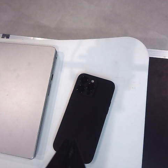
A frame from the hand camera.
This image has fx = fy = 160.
The estimated distance from the phone @ (87, 115) to point (60, 41) is 0.18 m.
Ranking the phone @ (87, 115) and point (60, 41) by depth, the farther comes out as point (60, 41).
Ranking point (62, 31) and point (54, 76) by depth, the farther comes out as point (62, 31).
The distance from the camera to point (90, 86) is 0.32 m.
